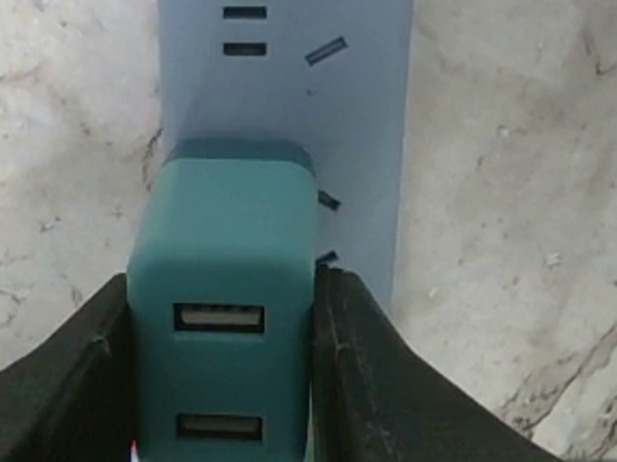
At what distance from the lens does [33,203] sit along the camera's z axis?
0.659 feet

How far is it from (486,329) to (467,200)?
0.04 meters

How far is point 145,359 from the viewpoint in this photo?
0.424ft

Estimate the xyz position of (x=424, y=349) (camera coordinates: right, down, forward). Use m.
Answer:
(0.027, 0.028, 0.226)

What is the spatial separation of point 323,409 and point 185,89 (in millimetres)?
73

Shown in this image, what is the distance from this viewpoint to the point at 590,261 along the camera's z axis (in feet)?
0.72

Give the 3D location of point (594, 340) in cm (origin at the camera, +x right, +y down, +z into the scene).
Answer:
(6.8, 2.6, 22.8)

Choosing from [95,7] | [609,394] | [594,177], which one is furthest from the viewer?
[609,394]

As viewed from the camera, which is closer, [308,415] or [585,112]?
[308,415]

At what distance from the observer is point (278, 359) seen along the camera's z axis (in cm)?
13.0

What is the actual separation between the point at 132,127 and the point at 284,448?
0.09 m

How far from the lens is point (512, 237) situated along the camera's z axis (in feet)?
0.70

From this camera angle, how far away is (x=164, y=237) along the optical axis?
12.8 cm

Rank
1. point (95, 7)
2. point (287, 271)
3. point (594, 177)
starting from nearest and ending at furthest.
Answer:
point (287, 271), point (95, 7), point (594, 177)

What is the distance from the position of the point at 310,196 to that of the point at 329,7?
3.6 cm

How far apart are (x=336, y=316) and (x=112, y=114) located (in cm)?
9.2

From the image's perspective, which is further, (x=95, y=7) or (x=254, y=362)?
(x=95, y=7)

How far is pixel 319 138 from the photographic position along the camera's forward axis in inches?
6.63

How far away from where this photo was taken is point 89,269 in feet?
0.69

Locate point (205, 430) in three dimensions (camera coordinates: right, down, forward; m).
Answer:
(-0.015, 0.028, 0.135)

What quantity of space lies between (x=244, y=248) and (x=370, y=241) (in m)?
0.06

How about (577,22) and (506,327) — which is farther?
(506,327)

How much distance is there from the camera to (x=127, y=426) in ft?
0.37
